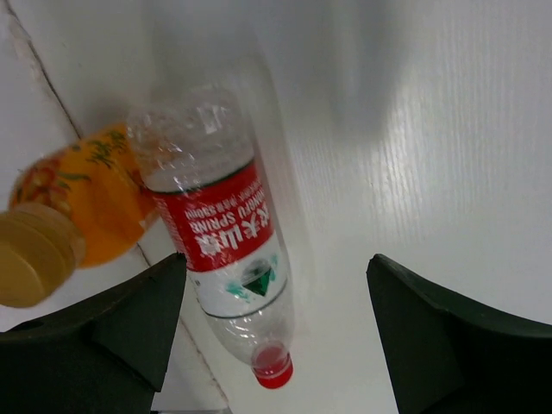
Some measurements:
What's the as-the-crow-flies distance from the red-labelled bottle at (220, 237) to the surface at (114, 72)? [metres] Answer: approximately 0.122 metres
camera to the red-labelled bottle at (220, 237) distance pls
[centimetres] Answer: approximately 18.1 centimetres
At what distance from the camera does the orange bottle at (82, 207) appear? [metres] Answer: approximately 0.158 metres
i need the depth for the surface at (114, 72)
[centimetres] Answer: approximately 20.3 centimetres
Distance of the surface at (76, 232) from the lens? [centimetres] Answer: approximately 15.4 centimetres
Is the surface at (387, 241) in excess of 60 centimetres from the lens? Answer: no
